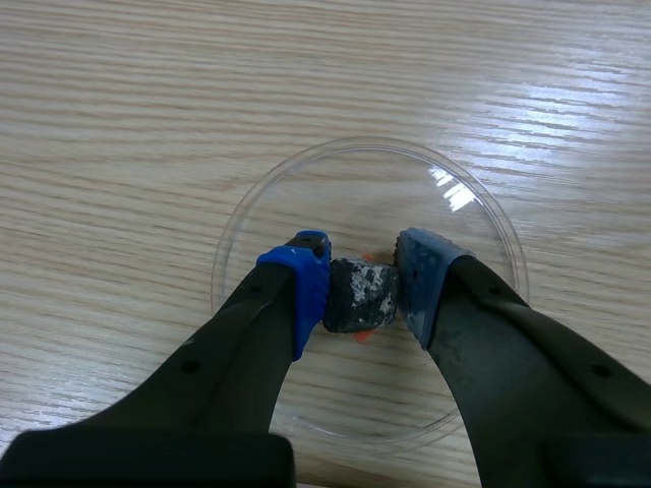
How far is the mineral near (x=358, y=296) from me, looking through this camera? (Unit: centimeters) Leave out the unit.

12.9

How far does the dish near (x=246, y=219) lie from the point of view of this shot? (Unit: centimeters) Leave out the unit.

13.1

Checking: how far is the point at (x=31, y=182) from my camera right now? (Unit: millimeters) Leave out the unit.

137

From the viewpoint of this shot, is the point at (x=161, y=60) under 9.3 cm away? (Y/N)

N

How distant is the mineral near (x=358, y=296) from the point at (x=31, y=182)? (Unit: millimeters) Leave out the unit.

119

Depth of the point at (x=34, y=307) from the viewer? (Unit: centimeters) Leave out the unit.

13.5

